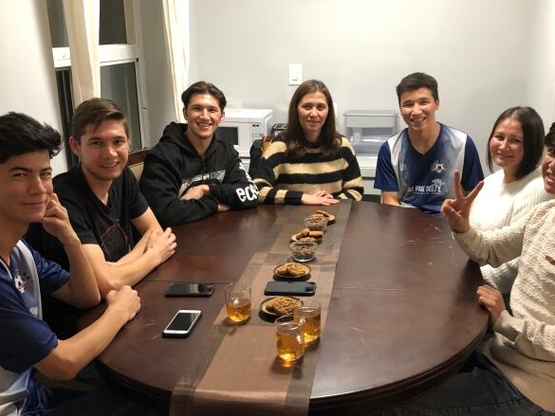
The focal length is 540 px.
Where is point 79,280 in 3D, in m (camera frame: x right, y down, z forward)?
(-0.54, 0.20, 1.50)

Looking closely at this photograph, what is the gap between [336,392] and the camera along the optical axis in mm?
1084

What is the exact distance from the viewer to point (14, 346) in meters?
1.18

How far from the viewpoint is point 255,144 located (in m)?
3.00

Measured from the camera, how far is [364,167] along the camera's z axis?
4.00 metres

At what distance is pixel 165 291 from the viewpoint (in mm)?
1573

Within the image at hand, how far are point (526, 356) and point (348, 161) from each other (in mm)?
1520

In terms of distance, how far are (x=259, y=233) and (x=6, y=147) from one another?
1004 millimetres

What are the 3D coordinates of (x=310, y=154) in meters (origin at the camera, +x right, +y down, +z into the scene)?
(0.17, -0.27, 2.72)

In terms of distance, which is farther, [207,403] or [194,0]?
[194,0]

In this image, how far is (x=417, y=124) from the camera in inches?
104

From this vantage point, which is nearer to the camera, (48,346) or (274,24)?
(48,346)

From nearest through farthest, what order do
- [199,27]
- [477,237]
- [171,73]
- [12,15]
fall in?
[477,237] < [12,15] < [171,73] < [199,27]

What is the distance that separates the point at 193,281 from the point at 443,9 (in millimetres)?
3262

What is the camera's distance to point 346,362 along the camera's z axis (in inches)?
46.7

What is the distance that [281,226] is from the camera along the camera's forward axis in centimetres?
212

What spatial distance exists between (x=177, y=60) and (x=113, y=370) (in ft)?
9.14

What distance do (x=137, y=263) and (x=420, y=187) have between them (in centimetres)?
159

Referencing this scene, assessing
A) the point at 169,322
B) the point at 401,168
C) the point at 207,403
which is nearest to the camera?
the point at 207,403

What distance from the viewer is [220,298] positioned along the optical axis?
4.95ft

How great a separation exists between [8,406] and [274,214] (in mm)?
1279

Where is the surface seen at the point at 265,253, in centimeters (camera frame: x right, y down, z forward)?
(-4, 15, 183)

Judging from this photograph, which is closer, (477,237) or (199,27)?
(477,237)
